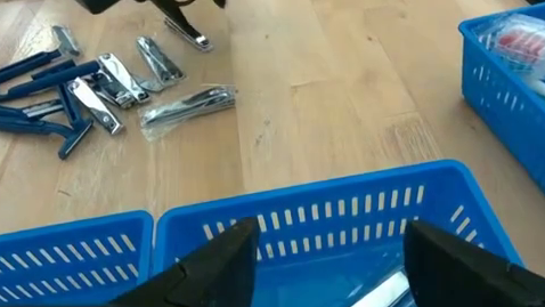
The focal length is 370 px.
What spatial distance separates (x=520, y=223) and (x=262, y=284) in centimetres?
15.7

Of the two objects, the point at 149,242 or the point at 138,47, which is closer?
the point at 149,242

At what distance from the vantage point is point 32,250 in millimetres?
189

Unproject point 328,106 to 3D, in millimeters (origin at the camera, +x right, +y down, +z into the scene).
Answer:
(46, -37, 298)

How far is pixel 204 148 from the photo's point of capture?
28.6 cm

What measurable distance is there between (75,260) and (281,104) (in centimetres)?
18.4

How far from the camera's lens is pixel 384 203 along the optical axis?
0.189 m

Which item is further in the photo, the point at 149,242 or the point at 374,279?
the point at 374,279

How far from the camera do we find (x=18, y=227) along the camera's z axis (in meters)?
0.259

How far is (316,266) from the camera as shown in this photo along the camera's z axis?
0.207 meters

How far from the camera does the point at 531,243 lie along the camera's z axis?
201mm

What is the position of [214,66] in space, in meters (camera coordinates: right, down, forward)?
(-0.053, -0.081, 0.354)

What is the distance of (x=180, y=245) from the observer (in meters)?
0.183

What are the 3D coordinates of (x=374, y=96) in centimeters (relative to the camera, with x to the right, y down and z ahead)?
(8.4, -4.6, 29.9)

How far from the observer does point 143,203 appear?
10.19 inches

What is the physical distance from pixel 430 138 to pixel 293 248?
13.4 cm

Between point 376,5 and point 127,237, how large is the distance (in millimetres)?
339

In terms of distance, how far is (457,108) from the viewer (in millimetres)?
277

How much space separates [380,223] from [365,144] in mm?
79

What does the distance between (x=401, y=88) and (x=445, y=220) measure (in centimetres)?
15.2

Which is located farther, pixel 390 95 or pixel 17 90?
pixel 17 90

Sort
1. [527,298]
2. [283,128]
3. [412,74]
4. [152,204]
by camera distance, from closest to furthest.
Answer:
[527,298]
[152,204]
[283,128]
[412,74]

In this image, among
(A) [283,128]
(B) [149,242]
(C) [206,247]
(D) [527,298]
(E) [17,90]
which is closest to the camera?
(D) [527,298]
